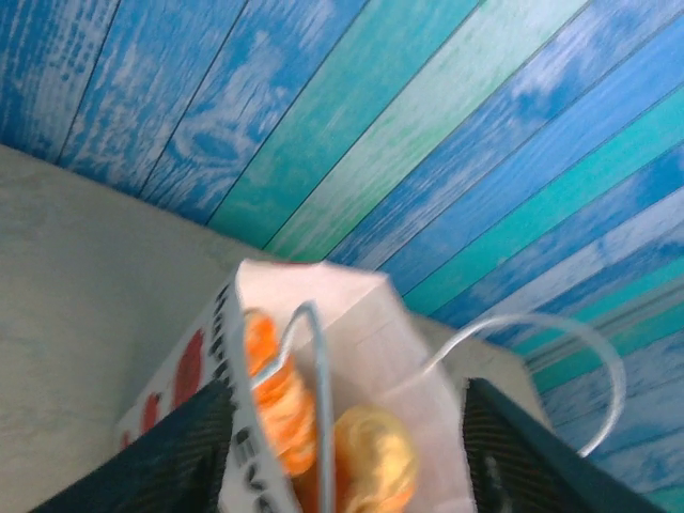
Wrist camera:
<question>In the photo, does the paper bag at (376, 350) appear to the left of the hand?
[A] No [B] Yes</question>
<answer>[A] No</answer>
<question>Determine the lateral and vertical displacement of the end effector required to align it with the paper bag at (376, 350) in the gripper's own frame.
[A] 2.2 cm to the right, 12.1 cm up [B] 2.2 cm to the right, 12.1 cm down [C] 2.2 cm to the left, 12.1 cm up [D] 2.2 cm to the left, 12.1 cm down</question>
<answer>[B] 2.2 cm to the right, 12.1 cm down</answer>
